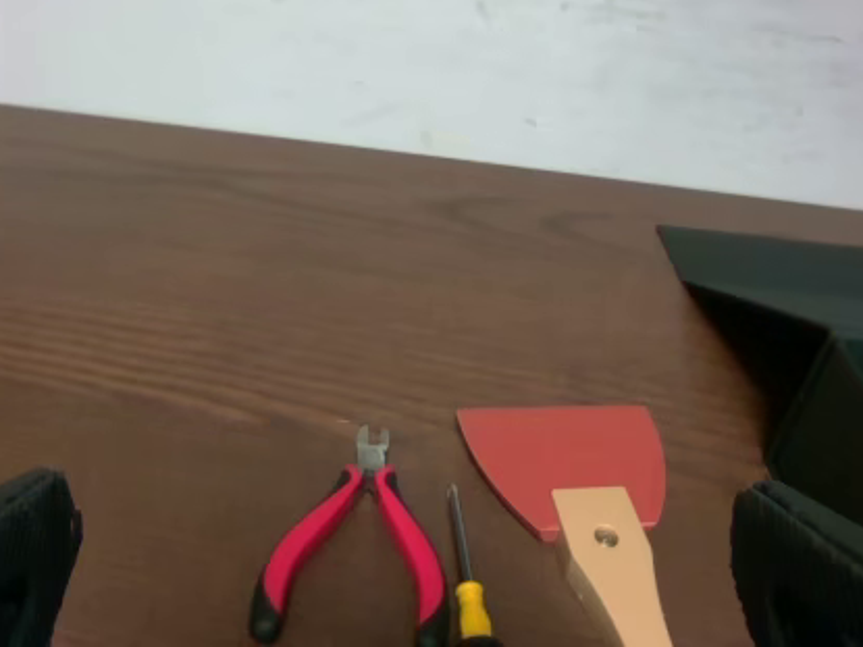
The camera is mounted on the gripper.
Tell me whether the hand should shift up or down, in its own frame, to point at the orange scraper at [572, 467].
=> down
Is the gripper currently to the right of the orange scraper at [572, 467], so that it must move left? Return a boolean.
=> false
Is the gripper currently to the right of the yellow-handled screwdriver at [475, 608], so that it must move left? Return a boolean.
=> false
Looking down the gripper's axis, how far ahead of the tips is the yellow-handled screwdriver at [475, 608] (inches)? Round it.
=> 4
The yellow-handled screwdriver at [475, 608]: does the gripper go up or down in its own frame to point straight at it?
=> down
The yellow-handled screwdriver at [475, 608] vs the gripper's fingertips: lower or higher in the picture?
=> lower
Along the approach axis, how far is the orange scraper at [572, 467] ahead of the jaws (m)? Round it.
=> 0.17
